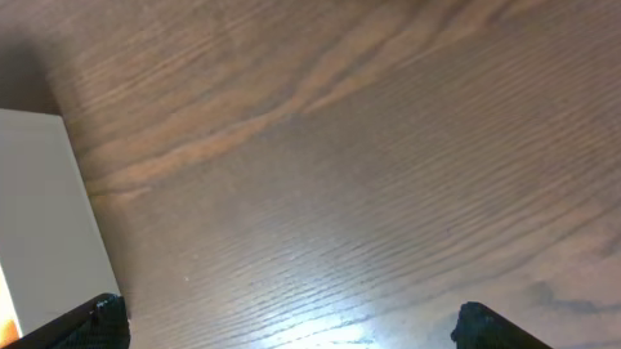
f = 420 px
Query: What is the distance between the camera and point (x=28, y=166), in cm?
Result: The camera is separated from point (x=28, y=166) by 28.9 centimeters.
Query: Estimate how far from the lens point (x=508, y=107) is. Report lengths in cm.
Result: Looking through the camera, point (x=508, y=107) is about 29.8 centimeters away.
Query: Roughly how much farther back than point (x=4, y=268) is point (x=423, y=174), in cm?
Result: From the camera, point (x=423, y=174) is more distant than point (x=4, y=268) by 6.6 centimeters.
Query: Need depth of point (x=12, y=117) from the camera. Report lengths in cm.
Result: The estimated depth of point (x=12, y=117) from the camera is 28.9 centimeters.
